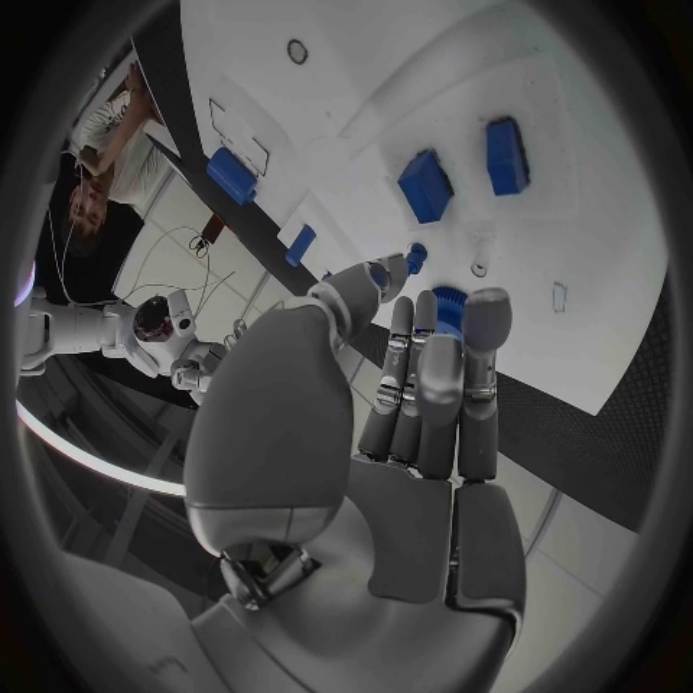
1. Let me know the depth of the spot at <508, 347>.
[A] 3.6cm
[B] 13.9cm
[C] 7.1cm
[B]
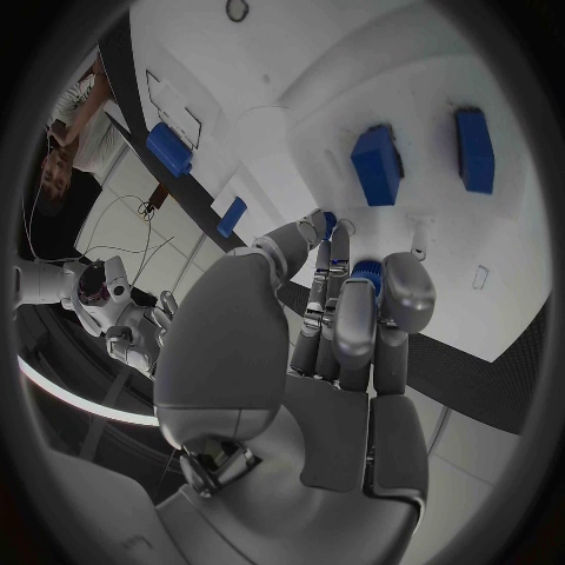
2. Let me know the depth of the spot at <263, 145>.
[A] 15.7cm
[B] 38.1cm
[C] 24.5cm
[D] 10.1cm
[D]
